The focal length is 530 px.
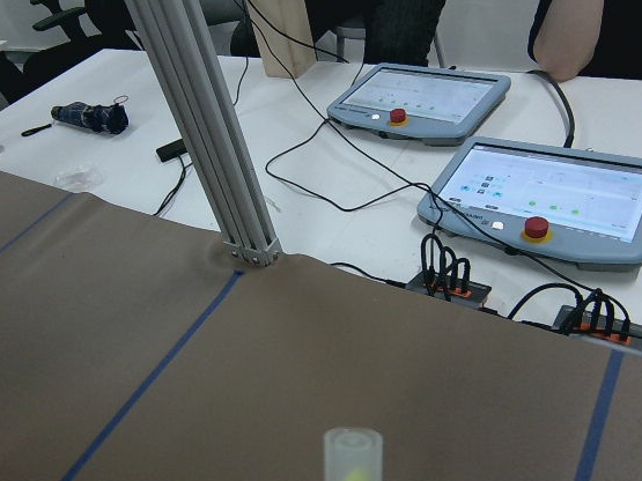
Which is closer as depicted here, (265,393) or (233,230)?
(265,393)

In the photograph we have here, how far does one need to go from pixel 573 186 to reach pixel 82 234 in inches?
27.98

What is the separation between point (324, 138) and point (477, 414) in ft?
2.279

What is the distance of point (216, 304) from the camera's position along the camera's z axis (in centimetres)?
61.9

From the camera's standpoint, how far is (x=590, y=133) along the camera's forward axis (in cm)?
89.5

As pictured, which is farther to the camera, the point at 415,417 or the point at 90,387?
the point at 90,387

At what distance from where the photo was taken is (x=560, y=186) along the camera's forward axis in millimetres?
770

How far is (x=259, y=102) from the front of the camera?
3.990 ft

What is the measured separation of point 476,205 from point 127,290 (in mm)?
493

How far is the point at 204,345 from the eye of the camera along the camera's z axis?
577 millimetres

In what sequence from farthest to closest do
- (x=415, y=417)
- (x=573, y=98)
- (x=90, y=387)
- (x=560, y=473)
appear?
(x=573, y=98) > (x=90, y=387) > (x=415, y=417) > (x=560, y=473)

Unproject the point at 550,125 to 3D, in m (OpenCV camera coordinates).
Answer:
(0.394, -0.198, 0.933)

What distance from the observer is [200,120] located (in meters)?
0.529

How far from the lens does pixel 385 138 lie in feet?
3.286

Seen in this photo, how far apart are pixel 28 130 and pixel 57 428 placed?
3.508ft

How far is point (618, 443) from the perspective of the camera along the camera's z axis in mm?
423

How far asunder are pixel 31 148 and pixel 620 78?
1312mm

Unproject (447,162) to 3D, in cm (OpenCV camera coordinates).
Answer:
(21.3, -13.2, 91.0)

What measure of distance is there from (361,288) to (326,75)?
0.791 m

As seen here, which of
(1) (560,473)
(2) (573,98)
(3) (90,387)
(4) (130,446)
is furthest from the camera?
(2) (573,98)

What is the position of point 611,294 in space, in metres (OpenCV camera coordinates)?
(0.348, 0.065, 0.648)

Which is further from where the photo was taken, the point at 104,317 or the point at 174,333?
the point at 104,317

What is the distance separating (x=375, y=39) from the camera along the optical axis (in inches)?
50.84
